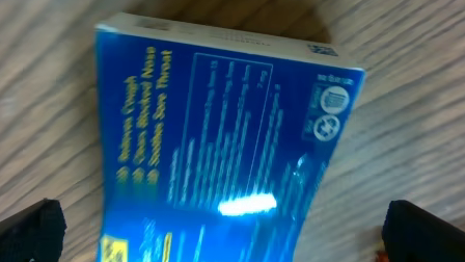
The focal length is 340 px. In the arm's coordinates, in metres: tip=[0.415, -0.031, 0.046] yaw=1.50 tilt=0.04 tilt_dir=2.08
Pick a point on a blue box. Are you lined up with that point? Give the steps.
Blue box: pixel (225, 102)
Where the gripper would land: (217, 176)
Gap right in the picture ≈ 0.002 m
Gap up in the picture ≈ 0.026 m
Picture right, in the arm's axes = (cos(yaw), sin(yaw)) = (cos(1.50), sin(1.50)) = (0.071, 0.997)
Picture up, in the arm's axes = (-sin(yaw), cos(yaw)) = (-0.997, 0.071)
Move = gap right · picture right + gap up · picture up = 0.002 · (0.071, 0.997) + 0.026 · (-0.997, 0.071) = (-0.026, 0.004) m
New position = tip + move = (0.415, -0.031) + (-0.026, 0.004) = (0.389, -0.027) m
Distance to move = √((-0.026)² + 0.004²) = 0.026 m
Lined up (within 0.02 m)? 0.026 ≥ 0.02, so no
